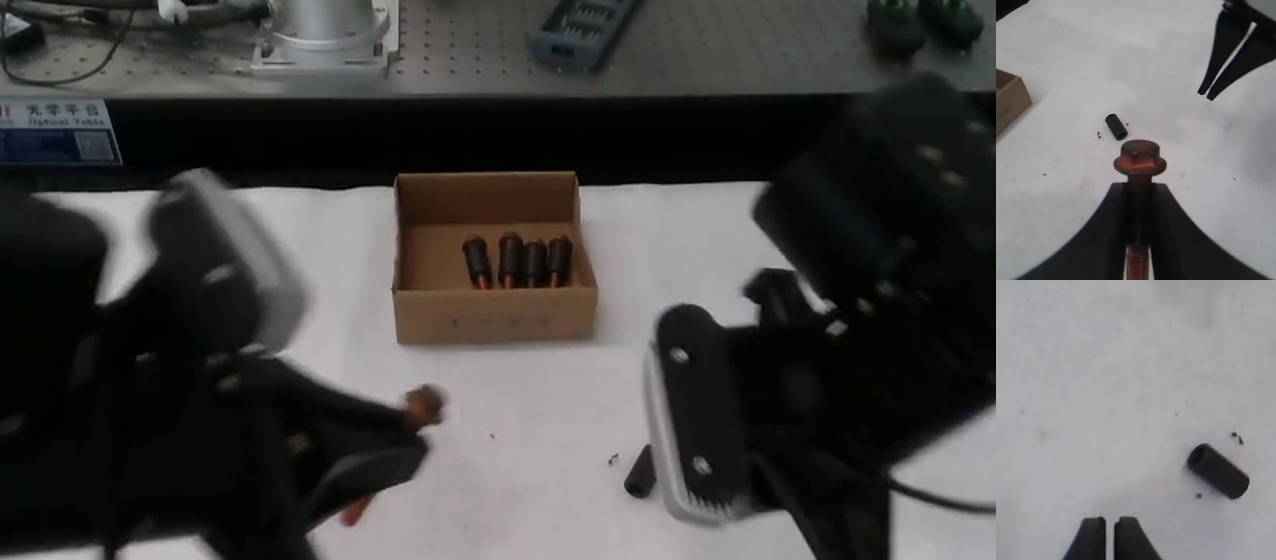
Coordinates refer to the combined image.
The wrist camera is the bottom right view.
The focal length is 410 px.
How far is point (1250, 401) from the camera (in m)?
0.27
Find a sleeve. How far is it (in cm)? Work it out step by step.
Position in the image: (1219, 470)
Edges: (1192, 452), (1244, 491)
Apparent size = √((1244 - 1192)² + (491 - 452)²) = 65 px
Physical size ≈ 4.1 cm
Distance = focal length · physical size / apparent size = 410 · 4.1 / 65 = 25.9 cm
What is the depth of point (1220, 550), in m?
0.26
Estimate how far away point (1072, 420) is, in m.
0.23
